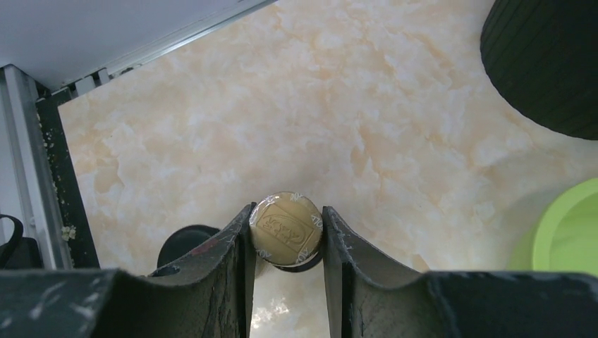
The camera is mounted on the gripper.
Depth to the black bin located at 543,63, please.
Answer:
The camera is 23.0 cm from the black bin located at 543,63.
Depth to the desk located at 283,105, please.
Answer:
The camera is 30.2 cm from the desk located at 283,105.
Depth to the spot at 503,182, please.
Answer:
The camera is 25.9 cm from the spot at 503,182.
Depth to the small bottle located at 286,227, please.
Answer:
The camera is 11.2 cm from the small bottle located at 286,227.
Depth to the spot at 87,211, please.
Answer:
The camera is 28.7 cm from the spot at 87,211.
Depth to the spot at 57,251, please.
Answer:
The camera is 28.3 cm from the spot at 57,251.
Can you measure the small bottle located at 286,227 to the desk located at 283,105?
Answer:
It's about 20.8 cm.
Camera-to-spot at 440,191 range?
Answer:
The depth is 26.2 cm.
